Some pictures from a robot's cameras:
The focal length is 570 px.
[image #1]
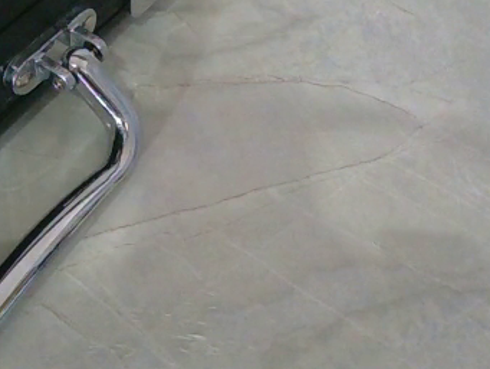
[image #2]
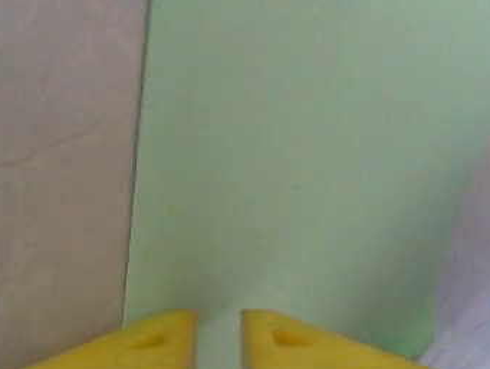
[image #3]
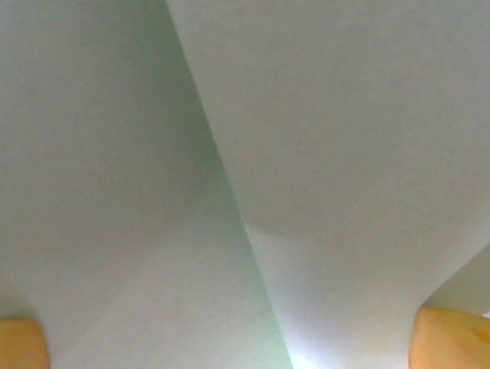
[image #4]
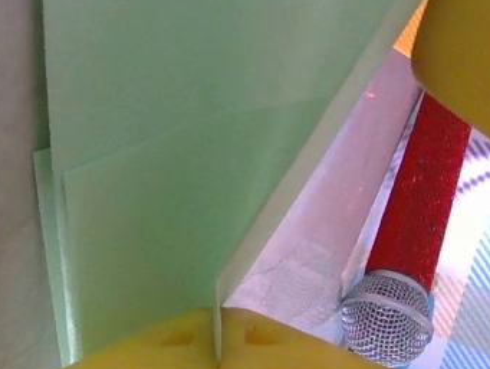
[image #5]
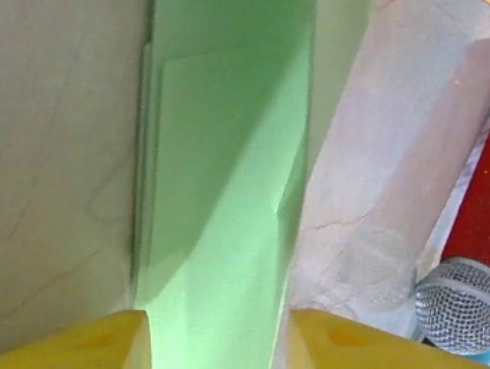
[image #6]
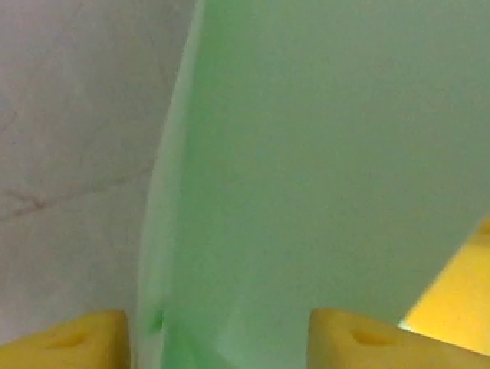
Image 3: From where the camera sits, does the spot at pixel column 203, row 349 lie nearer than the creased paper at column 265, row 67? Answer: No.
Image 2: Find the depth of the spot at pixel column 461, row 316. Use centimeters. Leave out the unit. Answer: 18.8
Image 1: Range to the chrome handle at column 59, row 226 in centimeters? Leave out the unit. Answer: 15.3
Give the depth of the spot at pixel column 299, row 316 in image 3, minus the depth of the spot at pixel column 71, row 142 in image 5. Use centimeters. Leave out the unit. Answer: 3.1
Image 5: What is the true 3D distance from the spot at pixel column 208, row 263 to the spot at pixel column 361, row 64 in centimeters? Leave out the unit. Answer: 8.7
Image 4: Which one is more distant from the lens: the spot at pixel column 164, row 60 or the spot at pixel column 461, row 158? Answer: spot at pixel column 461, row 158
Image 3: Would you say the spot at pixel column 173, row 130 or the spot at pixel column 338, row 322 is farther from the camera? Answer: spot at pixel column 338, row 322
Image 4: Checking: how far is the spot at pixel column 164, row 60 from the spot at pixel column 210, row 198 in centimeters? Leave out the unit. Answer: 2.2
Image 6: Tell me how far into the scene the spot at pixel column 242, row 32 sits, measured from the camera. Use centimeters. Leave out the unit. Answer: 11.6
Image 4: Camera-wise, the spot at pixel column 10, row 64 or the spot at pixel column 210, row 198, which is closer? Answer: spot at pixel column 10, row 64
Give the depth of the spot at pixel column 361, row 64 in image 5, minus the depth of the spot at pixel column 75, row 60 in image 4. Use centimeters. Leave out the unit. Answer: 9.1
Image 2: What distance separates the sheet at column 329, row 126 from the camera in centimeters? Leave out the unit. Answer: 10.4
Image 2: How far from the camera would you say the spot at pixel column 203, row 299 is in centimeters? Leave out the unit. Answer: 10.1
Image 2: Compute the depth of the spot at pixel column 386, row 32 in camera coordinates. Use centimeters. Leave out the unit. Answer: 10.3
